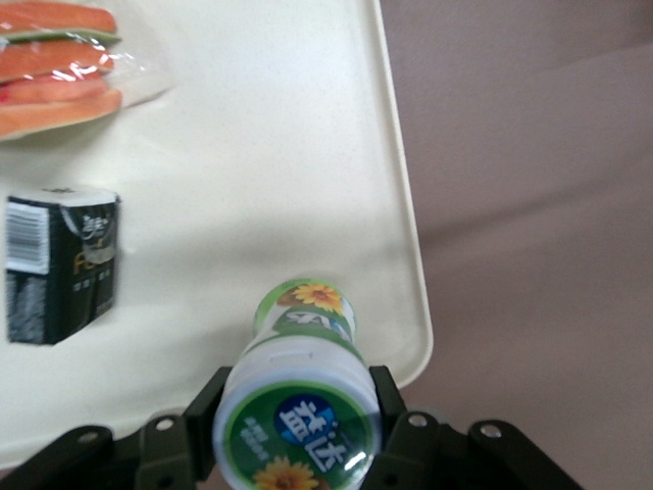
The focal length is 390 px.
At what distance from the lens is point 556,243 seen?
24.6 cm

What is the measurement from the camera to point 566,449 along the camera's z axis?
28.1 cm

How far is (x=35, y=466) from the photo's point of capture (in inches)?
3.44

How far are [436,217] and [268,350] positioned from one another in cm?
15.1

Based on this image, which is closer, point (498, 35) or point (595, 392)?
point (498, 35)

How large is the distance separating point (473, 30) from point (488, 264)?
0.14 meters

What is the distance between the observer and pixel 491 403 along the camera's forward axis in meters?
0.27

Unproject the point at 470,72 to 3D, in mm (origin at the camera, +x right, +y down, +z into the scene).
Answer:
(79, -98, 222)

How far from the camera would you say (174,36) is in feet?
0.69

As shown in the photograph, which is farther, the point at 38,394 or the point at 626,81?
the point at 38,394

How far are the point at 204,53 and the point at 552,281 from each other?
0.822 ft

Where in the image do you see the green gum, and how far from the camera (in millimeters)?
[299, 393], 114 millimeters

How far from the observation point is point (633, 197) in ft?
0.79

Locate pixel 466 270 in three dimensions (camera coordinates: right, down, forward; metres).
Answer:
(0.086, 0.015, 0.248)

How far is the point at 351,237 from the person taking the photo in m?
0.24

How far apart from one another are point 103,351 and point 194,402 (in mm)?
169

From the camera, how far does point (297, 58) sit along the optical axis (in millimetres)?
216

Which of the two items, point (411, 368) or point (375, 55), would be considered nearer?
point (375, 55)
